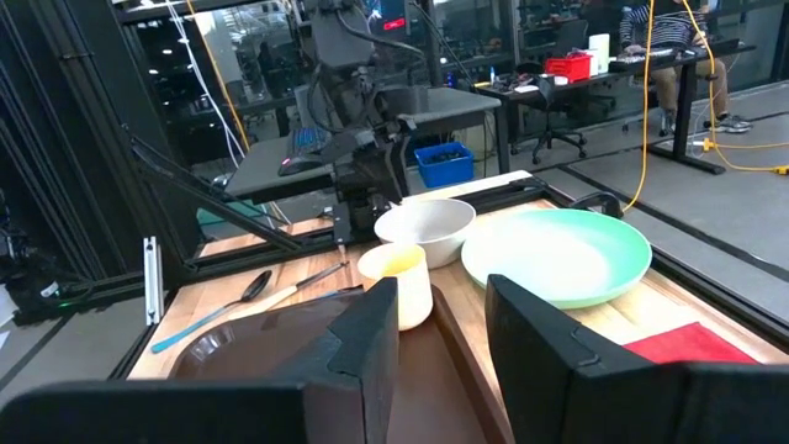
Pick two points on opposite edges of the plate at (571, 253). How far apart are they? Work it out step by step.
Real size ≈ 24.2 cm
Opposite edges: (461, 259), (650, 259)
Apparent size = 650 - 461 = 189 px
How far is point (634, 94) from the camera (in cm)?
351.8
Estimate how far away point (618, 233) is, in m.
0.581
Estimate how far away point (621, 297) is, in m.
0.501
